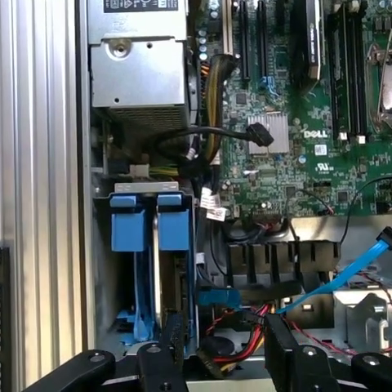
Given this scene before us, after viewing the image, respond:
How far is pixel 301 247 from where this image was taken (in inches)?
11.24

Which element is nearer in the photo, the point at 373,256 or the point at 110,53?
the point at 110,53

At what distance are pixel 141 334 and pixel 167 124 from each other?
0.165 m

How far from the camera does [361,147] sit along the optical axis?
364 millimetres

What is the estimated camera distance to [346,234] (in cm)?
37.0

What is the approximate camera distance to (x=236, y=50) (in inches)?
14.29

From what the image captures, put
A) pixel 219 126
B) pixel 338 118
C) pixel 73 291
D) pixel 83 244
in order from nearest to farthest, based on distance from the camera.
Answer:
pixel 83 244, pixel 219 126, pixel 338 118, pixel 73 291

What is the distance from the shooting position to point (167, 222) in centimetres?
22.4

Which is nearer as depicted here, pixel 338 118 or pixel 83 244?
pixel 83 244

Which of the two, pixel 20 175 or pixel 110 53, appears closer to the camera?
pixel 110 53

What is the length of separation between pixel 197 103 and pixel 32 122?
8.07 inches

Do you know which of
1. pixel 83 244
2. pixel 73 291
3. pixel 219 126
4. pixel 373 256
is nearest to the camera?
pixel 83 244

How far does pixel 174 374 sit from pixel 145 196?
152 mm

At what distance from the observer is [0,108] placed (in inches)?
15.41

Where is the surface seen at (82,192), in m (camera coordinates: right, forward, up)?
(-0.074, 0.211, 0.002)

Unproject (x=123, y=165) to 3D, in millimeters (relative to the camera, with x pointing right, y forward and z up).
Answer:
(-54, 242, 23)

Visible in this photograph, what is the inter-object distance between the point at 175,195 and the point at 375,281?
0.190m

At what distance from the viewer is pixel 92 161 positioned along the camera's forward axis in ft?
0.727

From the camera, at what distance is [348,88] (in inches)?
13.94

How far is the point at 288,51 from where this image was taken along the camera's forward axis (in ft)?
1.209

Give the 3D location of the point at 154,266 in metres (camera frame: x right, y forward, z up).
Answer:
(-0.030, 0.231, -0.050)

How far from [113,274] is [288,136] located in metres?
0.242

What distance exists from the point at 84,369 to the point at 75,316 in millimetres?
320
